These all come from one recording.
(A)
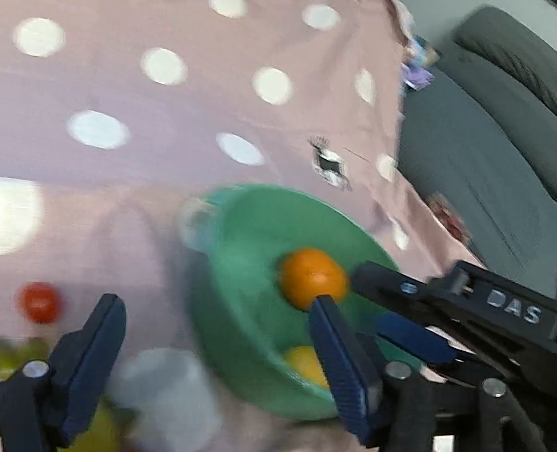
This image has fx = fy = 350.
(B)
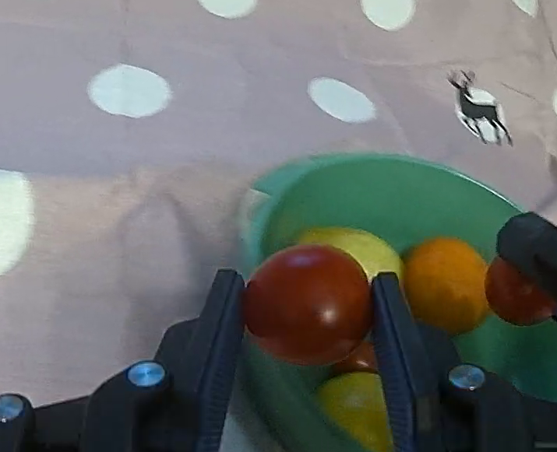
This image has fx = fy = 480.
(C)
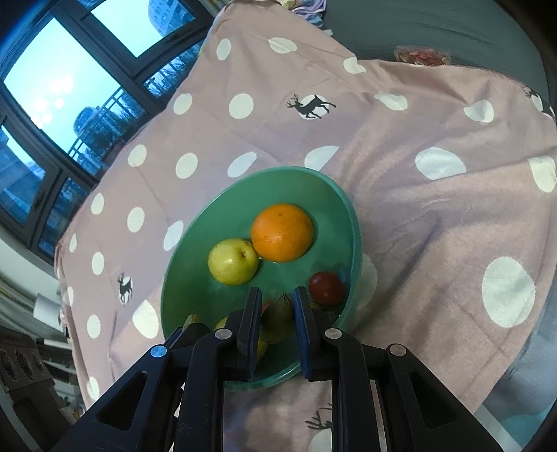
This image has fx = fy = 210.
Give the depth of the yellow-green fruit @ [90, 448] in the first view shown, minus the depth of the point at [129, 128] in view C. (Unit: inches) -31.6 inches
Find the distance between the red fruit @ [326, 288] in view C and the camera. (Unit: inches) 6.7 inches
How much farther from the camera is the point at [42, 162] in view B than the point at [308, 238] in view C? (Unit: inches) 3.2 inches
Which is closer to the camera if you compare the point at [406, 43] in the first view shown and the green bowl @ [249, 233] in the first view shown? the green bowl @ [249, 233] in the first view shown
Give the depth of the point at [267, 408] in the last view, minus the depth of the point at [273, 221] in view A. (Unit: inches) -7.3 inches
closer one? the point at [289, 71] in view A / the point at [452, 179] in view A the point at [289, 71] in view A
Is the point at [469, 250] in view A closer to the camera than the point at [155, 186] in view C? no
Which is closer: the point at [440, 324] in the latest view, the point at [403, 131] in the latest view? the point at [440, 324] in the latest view
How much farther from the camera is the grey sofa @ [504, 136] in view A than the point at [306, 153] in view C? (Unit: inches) 16.7 inches
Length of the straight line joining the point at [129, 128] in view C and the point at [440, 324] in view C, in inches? 57.2 inches
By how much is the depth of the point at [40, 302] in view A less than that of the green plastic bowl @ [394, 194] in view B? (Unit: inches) 4.3 inches
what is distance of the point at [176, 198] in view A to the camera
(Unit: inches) 11.8 inches
